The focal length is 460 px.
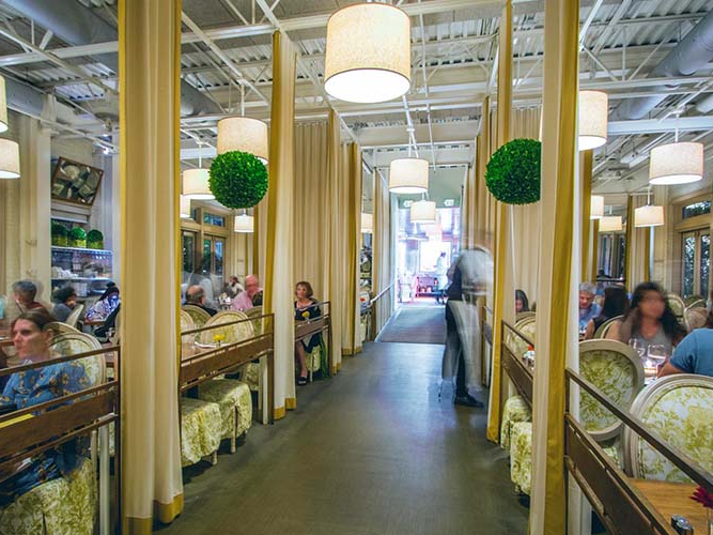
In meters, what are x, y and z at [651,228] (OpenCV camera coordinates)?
(7.67, -1.02, 12.45)

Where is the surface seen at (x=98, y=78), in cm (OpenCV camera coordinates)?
(-365, -266, 625)

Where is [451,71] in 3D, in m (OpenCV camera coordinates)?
(1.37, -2.88, 6.81)

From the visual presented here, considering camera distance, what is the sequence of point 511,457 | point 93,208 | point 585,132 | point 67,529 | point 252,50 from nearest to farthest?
point 67,529 → point 511,457 → point 585,132 → point 252,50 → point 93,208

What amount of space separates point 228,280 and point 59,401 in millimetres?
10453

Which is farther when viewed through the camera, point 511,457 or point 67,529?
point 511,457

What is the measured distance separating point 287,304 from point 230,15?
342 centimetres

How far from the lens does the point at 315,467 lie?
11.2 feet

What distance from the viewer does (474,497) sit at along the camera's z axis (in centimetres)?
306

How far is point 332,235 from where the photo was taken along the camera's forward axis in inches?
266

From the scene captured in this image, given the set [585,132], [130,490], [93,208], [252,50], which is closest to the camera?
[130,490]

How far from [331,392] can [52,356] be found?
342 centimetres

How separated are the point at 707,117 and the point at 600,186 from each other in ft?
23.9

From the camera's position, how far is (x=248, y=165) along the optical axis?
3970 mm

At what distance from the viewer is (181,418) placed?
3007 mm

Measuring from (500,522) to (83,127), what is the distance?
26.0 ft

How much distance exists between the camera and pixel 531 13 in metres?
5.36

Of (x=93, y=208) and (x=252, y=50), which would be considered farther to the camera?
(x=93, y=208)

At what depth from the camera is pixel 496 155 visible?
3995mm

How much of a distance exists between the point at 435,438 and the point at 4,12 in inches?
257

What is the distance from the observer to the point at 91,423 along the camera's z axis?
225cm

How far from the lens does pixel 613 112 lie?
7.90 m
